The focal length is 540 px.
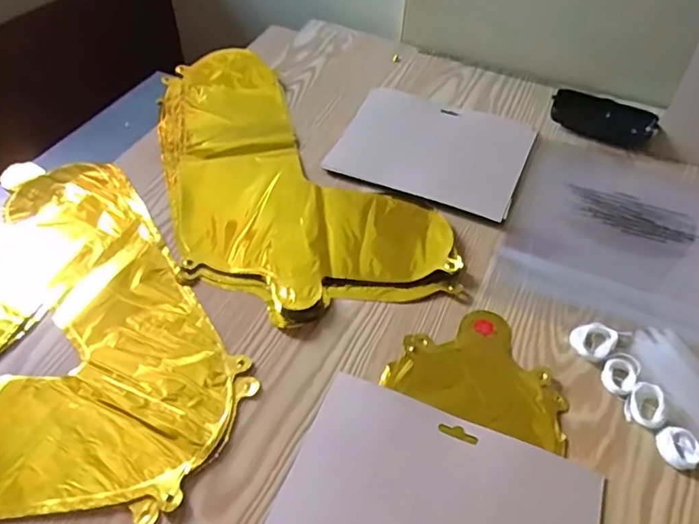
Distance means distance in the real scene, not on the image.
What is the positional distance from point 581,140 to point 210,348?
1.603 feet

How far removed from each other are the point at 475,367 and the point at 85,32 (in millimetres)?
903

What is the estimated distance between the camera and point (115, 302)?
449mm

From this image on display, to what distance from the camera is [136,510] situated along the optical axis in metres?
0.340

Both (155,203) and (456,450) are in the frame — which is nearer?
(456,450)

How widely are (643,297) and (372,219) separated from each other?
0.820 feet

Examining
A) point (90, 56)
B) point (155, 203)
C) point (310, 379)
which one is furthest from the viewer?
point (90, 56)

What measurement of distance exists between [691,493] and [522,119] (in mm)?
440

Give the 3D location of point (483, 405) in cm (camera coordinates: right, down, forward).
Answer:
(9.9, 10.7, 40.4)

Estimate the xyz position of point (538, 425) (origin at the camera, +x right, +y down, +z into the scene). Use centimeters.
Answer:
(13.6, 11.8, 39.5)

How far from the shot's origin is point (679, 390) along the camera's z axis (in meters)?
0.416

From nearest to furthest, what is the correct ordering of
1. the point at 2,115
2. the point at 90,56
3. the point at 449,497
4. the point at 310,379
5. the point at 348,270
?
the point at 449,497 → the point at 310,379 → the point at 348,270 → the point at 2,115 → the point at 90,56

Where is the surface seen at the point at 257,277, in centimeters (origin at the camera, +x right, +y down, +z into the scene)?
(-8.2, 1.4, 47.4)

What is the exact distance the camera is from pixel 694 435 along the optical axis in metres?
0.391

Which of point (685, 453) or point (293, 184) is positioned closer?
point (685, 453)

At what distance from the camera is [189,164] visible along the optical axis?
0.579 meters

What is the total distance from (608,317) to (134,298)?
403mm

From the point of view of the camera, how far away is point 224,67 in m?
0.697

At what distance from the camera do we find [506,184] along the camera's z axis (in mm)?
571

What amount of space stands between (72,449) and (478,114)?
553 millimetres

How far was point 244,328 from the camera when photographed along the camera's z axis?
1.436 feet

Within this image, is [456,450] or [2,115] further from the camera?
[2,115]

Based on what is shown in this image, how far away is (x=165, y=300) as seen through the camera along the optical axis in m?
0.452
